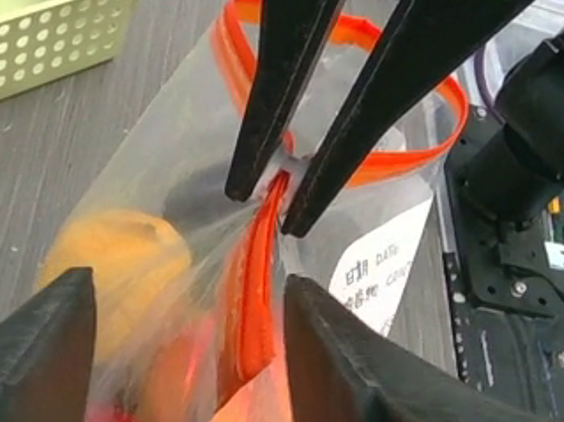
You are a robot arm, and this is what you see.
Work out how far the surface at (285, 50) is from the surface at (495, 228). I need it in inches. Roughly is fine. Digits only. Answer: 17
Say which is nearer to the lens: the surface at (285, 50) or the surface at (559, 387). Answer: surface at (285, 50)
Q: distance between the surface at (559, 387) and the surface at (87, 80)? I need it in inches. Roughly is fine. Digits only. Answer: 15
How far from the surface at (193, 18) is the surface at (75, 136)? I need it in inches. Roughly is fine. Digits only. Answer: 7
